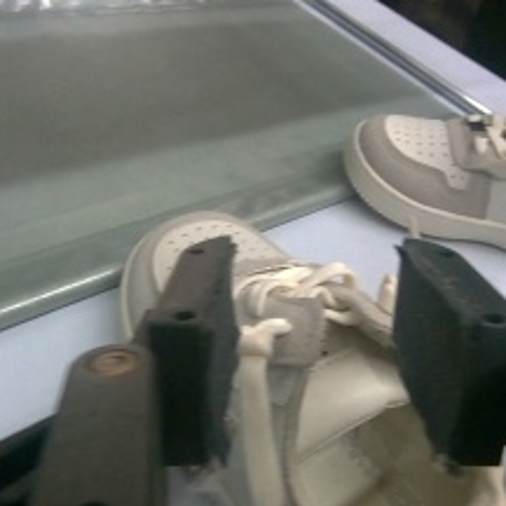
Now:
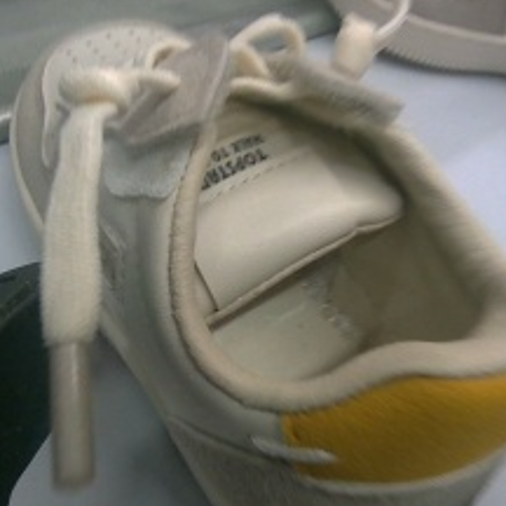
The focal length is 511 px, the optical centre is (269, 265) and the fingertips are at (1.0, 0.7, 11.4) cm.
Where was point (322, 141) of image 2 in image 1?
[363, 342]
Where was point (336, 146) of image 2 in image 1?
[372, 347]
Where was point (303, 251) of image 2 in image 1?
[352, 420]
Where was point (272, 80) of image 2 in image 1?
[337, 309]
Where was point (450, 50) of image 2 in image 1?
[443, 226]
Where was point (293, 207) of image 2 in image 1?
[347, 389]
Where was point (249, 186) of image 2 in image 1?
[316, 373]
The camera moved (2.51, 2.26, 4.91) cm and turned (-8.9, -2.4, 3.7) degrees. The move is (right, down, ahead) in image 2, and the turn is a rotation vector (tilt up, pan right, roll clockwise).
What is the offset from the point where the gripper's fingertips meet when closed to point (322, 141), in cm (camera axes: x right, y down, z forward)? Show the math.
Match in image 1: (363, 342)
Lens distortion: small
Without the rotation = (363, 342) rotated by (8.9, 2.4, -3.7) degrees = (386, 256)
Shift in y = 256 − 141 = 115 px
Pixels from centre = 256 − 265 = -9 px
Depth = (focal length × move down − pixels from centre × move ahead) ÷ shift = (511 × 2.26 − (-9) × 4.91) ÷ 115 = (1154.86 − (-44.19)) ÷ 115 = 1199.05 ÷ 115 = 10.4 cm
Right of the camera = (x − centre x) × depth ÷ focal length = (322 − 269) × 10.4 ÷ 511 = 1.1 cm
Down from the camera = (y − centre y) × depth ÷ focal length = (141 − 265) × 10.4 ÷ 511 = -2.5 cm
Offset = (right, down, depth) − fingertips = (1.1, -2.5, 10.4) − (1.0, 0.7, 11.4) = (0.1, -3.2, -1.0) cm
Would closing now pinch that exact spot? no
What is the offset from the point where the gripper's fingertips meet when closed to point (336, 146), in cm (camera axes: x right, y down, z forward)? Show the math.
Match in image 1: (372, 347)
Lens distortion: small
Without the rotation = (372, 347) rotated by (8.9, 2.4, -3.7) degrees = (396, 260)
Shift in y = 260 − 146 = 114 px
Pixels from centre = 260 − 265 = -5 px
Depth = (focal length × move down − pixels from centre × move ahead) ÷ shift = (511 × 2.26 − (-5) × 4.91) ÷ 114 = (1154.86 − (-24.55)) ÷ 114 = 1179.41 ÷ 114 = 10.3 cm
Right of the camera = (x − centre x) × depth ÷ focal length = (336 − 269) × 10.3 ÷ 511 = 1.4 cm
Down from the camera = (y − centre y) × depth ÷ focal length = (146 − 265) × 10.3 ÷ 511 = -2.4 cm
Offset = (right, down, depth) − fingertips = (1.4, -2.4, 10.3) − (1.0, 0.7, 11.4) = (0.4, -3.1, -1.1) cm
Would closing now pinch that exact spot? no
